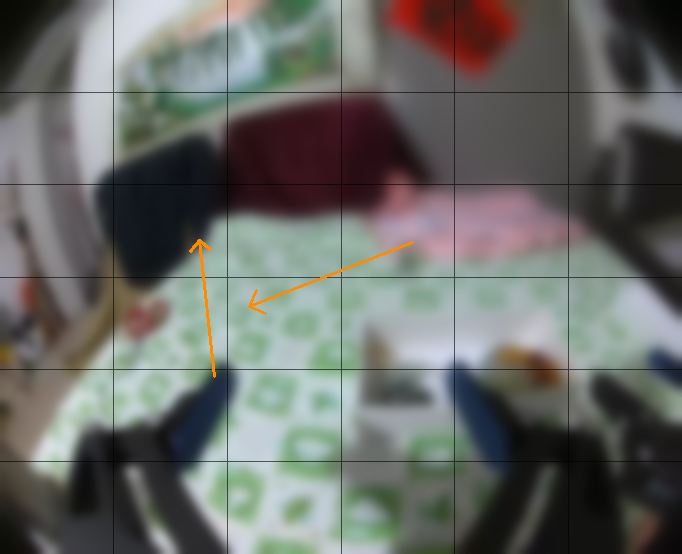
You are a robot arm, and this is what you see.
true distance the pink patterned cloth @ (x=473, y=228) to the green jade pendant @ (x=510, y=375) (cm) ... 33.7
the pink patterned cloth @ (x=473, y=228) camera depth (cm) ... 44.3
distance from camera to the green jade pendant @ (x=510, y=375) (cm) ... 18.4
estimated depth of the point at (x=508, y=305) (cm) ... 28.2
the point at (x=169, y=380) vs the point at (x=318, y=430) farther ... point at (x=169, y=380)
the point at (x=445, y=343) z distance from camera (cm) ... 23.7
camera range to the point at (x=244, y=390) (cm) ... 22.0
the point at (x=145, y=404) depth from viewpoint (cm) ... 19.9
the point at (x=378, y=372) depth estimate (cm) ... 22.5
